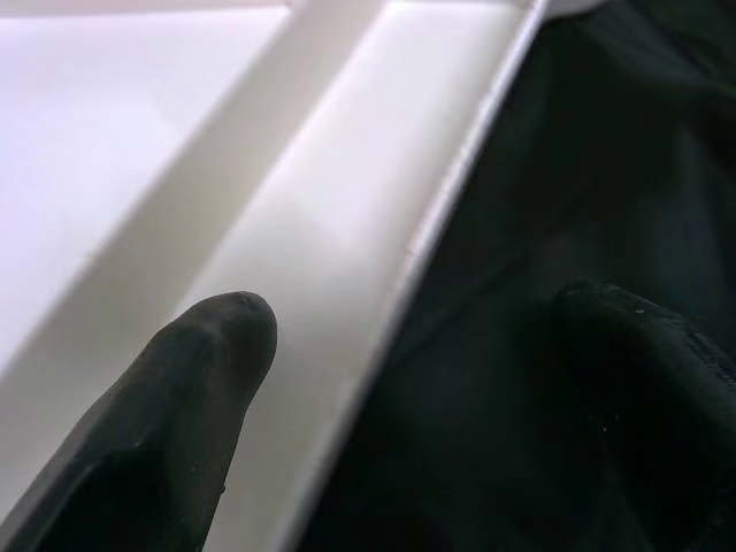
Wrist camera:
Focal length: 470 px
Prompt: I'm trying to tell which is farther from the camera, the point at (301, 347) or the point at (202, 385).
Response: the point at (301, 347)

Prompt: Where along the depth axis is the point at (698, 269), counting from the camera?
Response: approx. 0.107 metres

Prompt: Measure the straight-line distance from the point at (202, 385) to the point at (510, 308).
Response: approx. 0.067 metres

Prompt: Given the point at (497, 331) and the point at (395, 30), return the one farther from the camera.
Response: the point at (395, 30)

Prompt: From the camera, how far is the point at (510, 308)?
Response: approx. 0.105 metres

